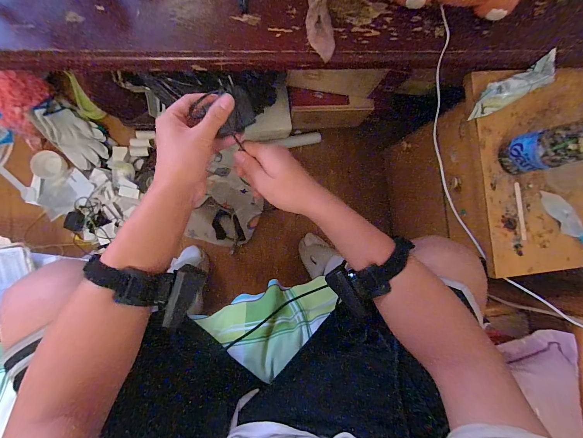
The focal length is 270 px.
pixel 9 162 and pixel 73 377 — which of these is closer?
pixel 73 377

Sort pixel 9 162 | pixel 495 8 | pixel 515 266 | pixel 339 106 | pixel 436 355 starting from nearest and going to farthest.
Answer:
pixel 436 355
pixel 495 8
pixel 515 266
pixel 339 106
pixel 9 162

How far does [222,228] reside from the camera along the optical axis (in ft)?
2.88

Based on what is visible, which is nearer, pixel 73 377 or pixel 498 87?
pixel 73 377

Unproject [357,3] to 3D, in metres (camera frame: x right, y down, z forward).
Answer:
(0.114, -0.374, 0.464)

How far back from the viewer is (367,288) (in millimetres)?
337

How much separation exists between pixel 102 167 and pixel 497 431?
3.415 ft

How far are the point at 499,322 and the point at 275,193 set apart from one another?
566 mm

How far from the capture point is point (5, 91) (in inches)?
27.39

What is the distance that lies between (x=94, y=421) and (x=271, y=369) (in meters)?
0.29

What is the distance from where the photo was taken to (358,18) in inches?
18.18

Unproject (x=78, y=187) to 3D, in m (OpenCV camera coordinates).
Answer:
(-0.684, -0.102, 0.854)

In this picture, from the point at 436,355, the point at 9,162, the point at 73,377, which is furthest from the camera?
the point at 9,162

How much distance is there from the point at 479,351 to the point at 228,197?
2.299 feet

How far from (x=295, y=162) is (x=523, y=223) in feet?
1.57

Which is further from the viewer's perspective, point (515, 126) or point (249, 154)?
point (515, 126)

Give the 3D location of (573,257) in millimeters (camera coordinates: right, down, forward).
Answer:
(539, 73, 509)

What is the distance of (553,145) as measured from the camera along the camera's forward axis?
1.355 feet

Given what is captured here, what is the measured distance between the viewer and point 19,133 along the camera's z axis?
2.583 feet

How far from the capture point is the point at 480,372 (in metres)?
0.27

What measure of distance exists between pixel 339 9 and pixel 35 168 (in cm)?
98.7

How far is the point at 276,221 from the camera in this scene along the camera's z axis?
89.4cm

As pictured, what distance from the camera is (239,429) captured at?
356 mm
